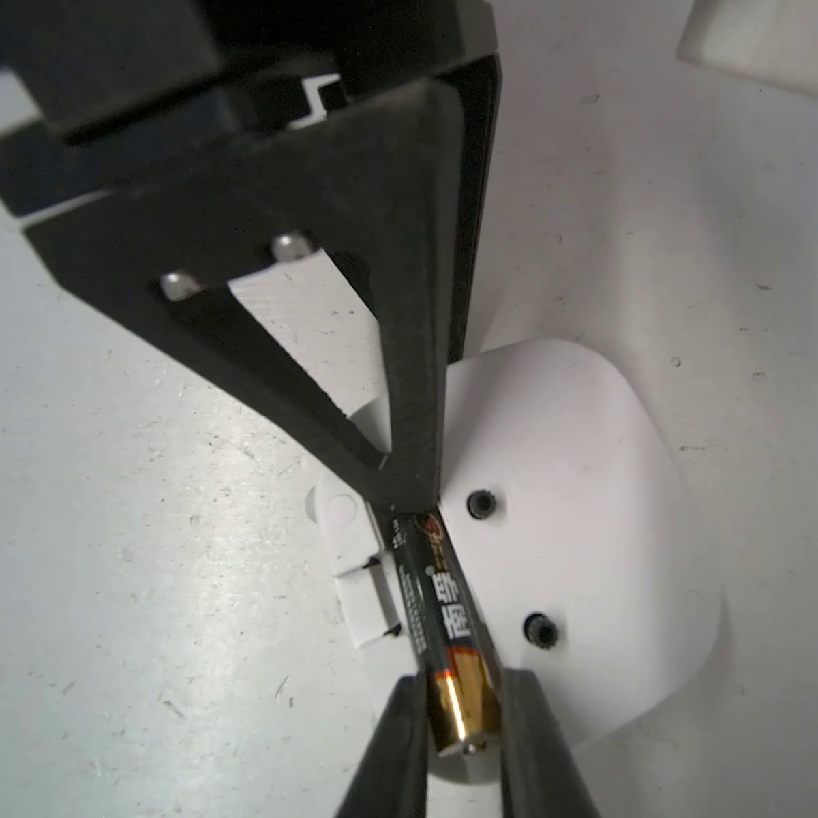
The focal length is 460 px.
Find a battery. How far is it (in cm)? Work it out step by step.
Pixel: (437, 606)
Edge pixels: (411, 639), (474, 625)
Size in the image = √((474 - 411)² + (639 - 625)²) = 65 px
Physical size ≈ 1.4 cm
Depth = focal length · physical size / size in the image = 460 · 1.4 / 65 = 9.9 cm
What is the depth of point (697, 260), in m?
0.178
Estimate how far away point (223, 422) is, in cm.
15.7
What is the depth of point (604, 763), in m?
0.133
